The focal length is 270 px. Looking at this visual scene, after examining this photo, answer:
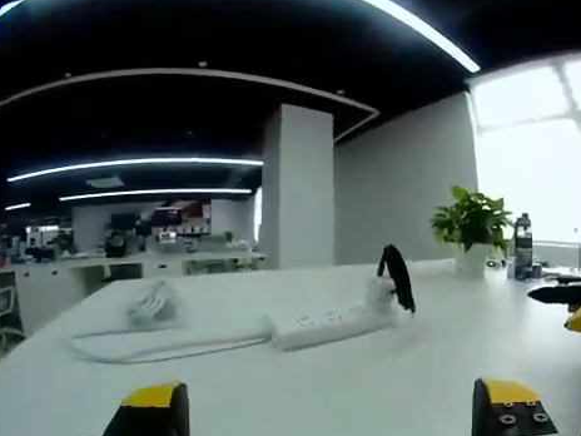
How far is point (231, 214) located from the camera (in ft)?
16.796

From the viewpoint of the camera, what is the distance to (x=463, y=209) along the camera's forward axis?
0.920m

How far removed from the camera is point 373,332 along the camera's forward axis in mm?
350

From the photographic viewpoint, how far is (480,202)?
2.920ft

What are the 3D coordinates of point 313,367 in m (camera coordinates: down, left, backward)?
(0.160, -0.022, -0.254)

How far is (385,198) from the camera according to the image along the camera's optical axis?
3260 millimetres

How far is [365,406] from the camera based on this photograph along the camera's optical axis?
0.561 ft

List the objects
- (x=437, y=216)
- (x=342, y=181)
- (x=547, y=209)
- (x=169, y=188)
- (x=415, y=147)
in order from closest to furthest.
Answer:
(x=437, y=216), (x=547, y=209), (x=415, y=147), (x=342, y=181), (x=169, y=188)

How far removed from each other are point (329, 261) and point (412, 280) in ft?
7.915

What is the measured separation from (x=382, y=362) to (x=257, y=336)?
0.172m

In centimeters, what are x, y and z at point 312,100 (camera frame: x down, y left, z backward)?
(-155.0, -24.3, -325.2)

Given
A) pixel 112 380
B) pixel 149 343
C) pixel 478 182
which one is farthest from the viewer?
pixel 478 182

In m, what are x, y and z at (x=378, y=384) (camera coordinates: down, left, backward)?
(0.155, -0.081, -0.205)

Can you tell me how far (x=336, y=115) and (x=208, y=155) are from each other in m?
2.408

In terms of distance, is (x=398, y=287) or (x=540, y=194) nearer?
(x=398, y=287)

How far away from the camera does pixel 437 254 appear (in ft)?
8.108

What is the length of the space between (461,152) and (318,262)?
2.057 m

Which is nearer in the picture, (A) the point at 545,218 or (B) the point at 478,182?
(A) the point at 545,218

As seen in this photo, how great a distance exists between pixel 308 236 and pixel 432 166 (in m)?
1.639

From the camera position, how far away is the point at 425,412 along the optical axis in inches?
5.75

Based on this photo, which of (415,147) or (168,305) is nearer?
(168,305)

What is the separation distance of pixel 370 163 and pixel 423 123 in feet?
3.308

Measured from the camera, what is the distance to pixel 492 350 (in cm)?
22.9
